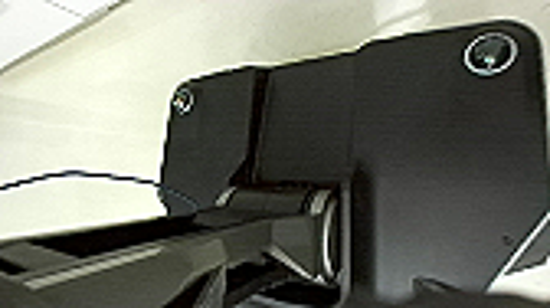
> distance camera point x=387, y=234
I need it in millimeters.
Around 403 mm
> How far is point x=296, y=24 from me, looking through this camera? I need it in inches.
Around 32.7 in
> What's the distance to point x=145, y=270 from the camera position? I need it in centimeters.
Around 17.8 cm
